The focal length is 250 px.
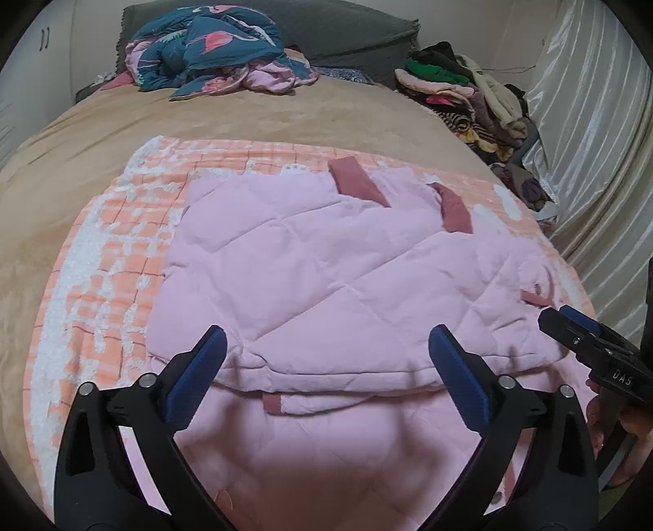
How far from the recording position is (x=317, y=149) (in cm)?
44.9

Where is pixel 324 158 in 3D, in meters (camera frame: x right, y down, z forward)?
(-0.004, -0.178, 0.422)

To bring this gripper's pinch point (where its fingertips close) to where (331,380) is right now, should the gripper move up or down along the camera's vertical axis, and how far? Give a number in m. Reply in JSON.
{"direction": "down", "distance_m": 0.032}

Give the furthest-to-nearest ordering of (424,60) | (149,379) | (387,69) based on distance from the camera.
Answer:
(387,69) → (424,60) → (149,379)

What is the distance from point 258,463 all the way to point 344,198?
0.226 metres

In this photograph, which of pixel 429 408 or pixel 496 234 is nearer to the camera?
pixel 429 408

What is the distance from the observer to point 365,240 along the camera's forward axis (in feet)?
0.624

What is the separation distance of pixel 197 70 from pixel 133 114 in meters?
0.280

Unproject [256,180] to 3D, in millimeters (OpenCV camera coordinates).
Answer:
(-65, -73, 221)

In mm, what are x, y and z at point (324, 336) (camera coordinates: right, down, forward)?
(-1, 43, 137)

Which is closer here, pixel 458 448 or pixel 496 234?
pixel 458 448

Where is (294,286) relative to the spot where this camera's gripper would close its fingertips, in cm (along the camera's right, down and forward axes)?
(-1.9, -1.8, 2.4)

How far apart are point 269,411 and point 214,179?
206mm

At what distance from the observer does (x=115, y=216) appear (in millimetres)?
235

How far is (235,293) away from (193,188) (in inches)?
5.17

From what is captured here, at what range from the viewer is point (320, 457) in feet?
0.407

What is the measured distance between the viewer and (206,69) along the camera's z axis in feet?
2.023

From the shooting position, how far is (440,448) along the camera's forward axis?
0.135 m

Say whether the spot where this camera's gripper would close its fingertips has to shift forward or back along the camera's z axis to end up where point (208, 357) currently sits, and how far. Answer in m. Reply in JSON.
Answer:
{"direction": "back", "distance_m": 0.041}

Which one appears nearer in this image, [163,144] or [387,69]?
[163,144]

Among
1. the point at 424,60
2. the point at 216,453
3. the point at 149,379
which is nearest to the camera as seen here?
the point at 149,379

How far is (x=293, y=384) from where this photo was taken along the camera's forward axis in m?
0.126

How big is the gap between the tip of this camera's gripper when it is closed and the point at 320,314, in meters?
0.015

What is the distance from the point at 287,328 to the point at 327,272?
0.047 meters

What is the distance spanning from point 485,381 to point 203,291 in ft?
0.510

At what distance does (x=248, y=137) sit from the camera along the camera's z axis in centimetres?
44.8

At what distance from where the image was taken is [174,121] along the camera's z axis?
0.466m
